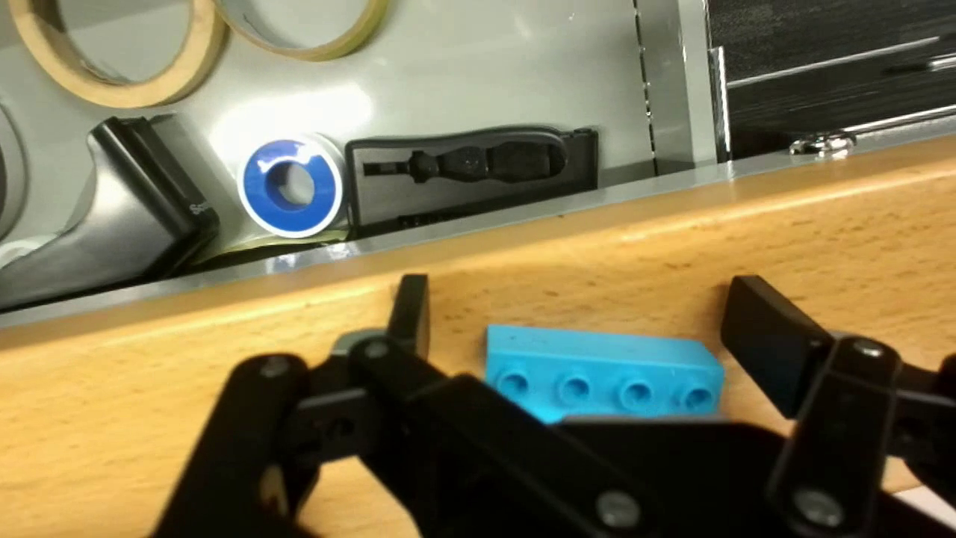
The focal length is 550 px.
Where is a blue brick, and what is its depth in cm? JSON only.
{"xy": [569, 372], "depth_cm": 14.4}
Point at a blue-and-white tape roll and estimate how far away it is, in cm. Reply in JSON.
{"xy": [293, 221], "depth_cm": 29.8}
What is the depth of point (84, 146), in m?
0.303
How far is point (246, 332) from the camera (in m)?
0.155
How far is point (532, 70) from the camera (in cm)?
28.7
